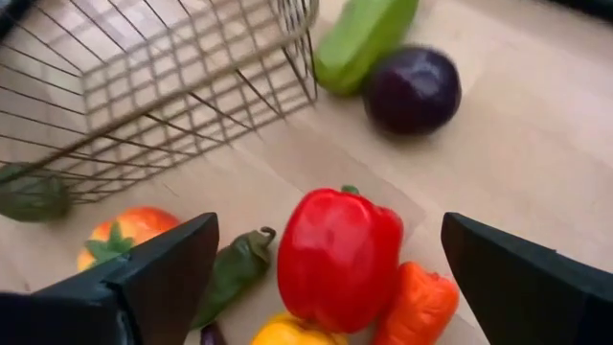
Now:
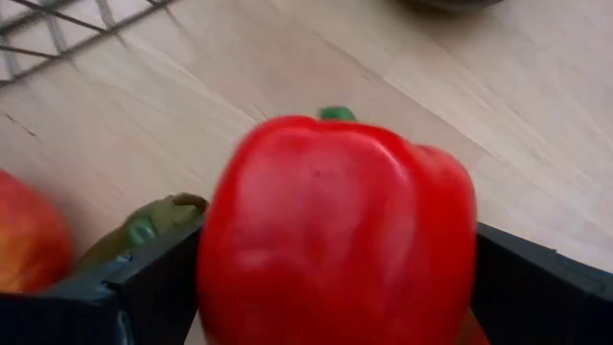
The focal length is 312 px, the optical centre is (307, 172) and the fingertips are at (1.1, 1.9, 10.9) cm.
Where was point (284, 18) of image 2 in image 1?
[318, 136]
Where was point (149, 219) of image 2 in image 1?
[247, 240]
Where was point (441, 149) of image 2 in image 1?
[390, 208]
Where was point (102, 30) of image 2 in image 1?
[221, 141]
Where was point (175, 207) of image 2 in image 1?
[260, 233]
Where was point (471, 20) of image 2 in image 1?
[417, 142]
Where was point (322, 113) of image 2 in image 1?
[342, 188]
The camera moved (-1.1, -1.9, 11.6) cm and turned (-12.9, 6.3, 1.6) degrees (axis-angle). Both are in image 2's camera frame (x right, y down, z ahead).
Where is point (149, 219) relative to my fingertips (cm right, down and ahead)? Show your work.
Match in image 1: (247, 240)
Lens distortion: small
With the camera's turn undone = (247, 240) rotated by (12.9, -6.3, -1.6) degrees = (213, 172)
Shift in x = 213 - 149 = 64 px
Pixels from centre = 213 - 307 = -94 px
Depth = (focal length × move right - pixels from centre × move ahead) / shift = (312 × (-1.1) - (-94) × 11.6) / 64 = (-343.2 - (-1090.4)) / 64 = 747.2 / 64 = 11.7 cm
Right of the camera = (x - centre x) × depth / focal length = (149 - 307) × 11.7 / 312 = -5.9 cm
Down from the camera = (y - centre y) × depth / focal length = (219 - 172) × 11.7 / 312 = 1.8 cm
Offset = (right, down, depth) - fingertips = (-5.9, 1.8, 11.7) - (1.1, 1.9, 10.9) = (-7.0, -0.1, 0.8) cm
Between the fingers? no
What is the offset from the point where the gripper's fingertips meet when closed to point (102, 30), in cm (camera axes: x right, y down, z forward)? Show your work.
Match in image 1: (221, 141)
Lens distortion: small
With the camera's turn undone = (221, 141) rotated by (12.9, -6.3, -1.6) degrees = (175, 68)
Shift in x = 175 - 102 = 73 px
Pixels from centre = 175 - 307 = -132 px
Depth = (focal length × move right - pixels from centre × move ahead) / shift = (312 × (-1.1) - (-132) × 11.6) / 73 = (-343.2 - (-1531.2)) / 73 = 1188 / 73 = 16.3 cm
Right of the camera ≈ -10.8 cm
Down from the camera ≈ -7.6 cm
Offset = (right, down, depth) - fingertips = (-10.8, -7.6, 16.3) - (1.1, 1.9, 10.9) = (-11.9, -9.5, 5.4) cm
Between the fingers? no
